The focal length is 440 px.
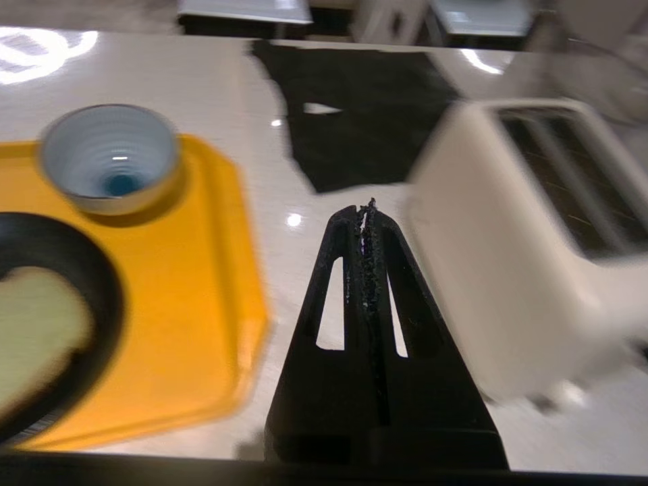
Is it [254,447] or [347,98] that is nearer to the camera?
[254,447]

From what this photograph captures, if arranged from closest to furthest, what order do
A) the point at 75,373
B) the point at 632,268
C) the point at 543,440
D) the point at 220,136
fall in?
the point at 632,268 → the point at 75,373 → the point at 543,440 → the point at 220,136

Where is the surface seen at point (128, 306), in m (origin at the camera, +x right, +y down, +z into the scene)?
(-0.166, 0.054, 0.364)

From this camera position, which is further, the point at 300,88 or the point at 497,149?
the point at 300,88

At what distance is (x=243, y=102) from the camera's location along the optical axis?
20.96 inches

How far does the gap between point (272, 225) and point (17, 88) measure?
32.9 cm

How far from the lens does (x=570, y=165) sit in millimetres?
319

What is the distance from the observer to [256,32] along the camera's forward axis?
1618 mm

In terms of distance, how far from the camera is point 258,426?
0.335 meters

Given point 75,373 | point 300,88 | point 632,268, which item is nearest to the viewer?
point 632,268

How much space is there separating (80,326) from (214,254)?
4.95 inches

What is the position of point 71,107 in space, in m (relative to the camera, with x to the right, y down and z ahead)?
(-0.281, -0.150, 0.475)

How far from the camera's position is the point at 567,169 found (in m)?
0.316

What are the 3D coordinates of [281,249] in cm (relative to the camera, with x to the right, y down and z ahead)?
(-4.3, 0.6, 42.6)

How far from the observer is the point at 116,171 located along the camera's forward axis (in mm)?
421

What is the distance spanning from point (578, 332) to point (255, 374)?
23.6 centimetres

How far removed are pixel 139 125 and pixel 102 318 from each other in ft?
0.619

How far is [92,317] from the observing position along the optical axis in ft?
1.094

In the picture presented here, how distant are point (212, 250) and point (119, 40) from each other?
0.348 meters

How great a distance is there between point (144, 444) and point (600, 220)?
357 millimetres

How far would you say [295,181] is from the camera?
47.7cm

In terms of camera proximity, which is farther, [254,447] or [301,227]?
[301,227]

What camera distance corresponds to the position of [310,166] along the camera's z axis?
1.618 feet
